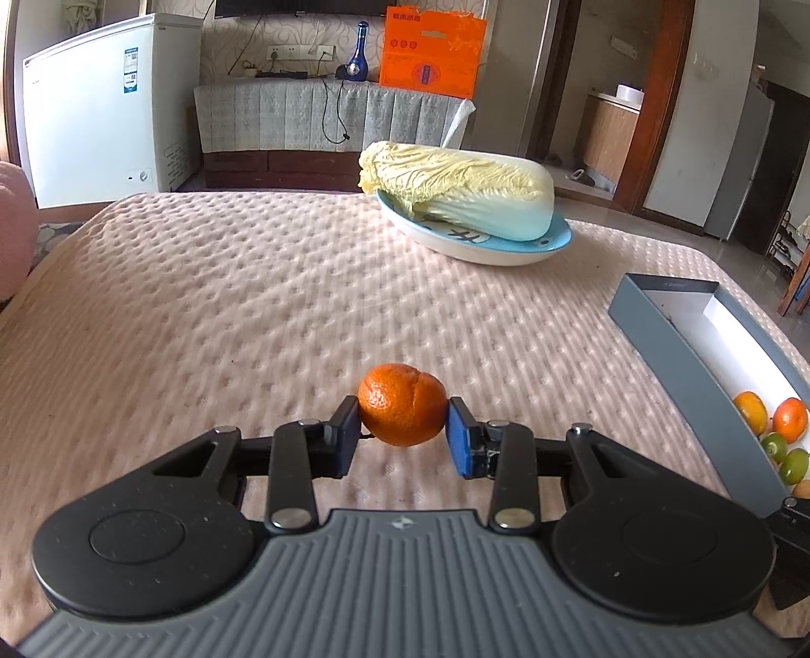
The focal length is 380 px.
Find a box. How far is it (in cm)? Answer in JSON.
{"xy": [431, 51], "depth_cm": 128.3}
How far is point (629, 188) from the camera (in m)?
2.303
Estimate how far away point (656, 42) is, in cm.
163.4
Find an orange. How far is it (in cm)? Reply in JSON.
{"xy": [403, 403], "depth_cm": 13.8}
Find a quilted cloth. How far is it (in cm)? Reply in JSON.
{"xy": [181, 316], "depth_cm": 22.7}
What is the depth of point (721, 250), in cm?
236.4
